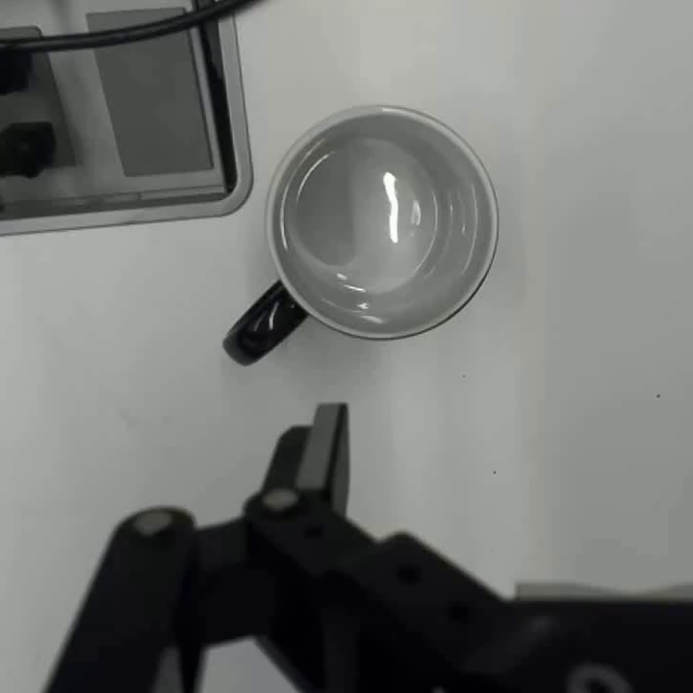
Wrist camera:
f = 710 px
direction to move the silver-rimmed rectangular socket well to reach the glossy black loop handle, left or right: right
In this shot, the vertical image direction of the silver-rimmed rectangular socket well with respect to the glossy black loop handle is up.
